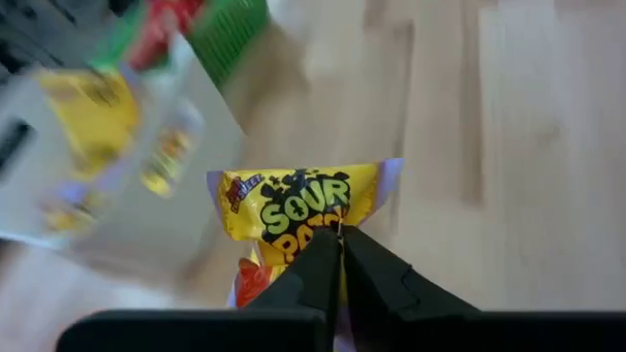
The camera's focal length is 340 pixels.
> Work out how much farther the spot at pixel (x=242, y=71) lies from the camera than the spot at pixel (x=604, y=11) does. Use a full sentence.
The distance from the camera to the spot at pixel (x=242, y=71) exceeds that to the spot at pixel (x=604, y=11) by 0.107 meters.
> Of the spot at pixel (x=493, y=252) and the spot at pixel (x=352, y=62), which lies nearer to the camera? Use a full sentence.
Weighing the spot at pixel (x=493, y=252) against the spot at pixel (x=352, y=62) for camera distance, the nearer is the spot at pixel (x=493, y=252).
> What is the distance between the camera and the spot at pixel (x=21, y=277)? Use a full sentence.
The range from the camera to the spot at pixel (x=21, y=277) is 0.274 meters.
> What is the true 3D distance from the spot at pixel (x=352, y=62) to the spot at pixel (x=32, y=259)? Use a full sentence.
The Euclidean distance from the spot at pixel (x=352, y=62) to the spot at pixel (x=32, y=259) measures 0.316 meters.
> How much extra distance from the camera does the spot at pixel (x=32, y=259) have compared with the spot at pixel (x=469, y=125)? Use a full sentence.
From the viewpoint, the spot at pixel (x=32, y=259) is farther than the spot at pixel (x=469, y=125) by approximately 0.085 meters.
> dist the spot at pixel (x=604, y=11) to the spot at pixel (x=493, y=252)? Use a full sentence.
The spot at pixel (x=493, y=252) lies at a distance from the spot at pixel (x=604, y=11) of about 0.167 meters.
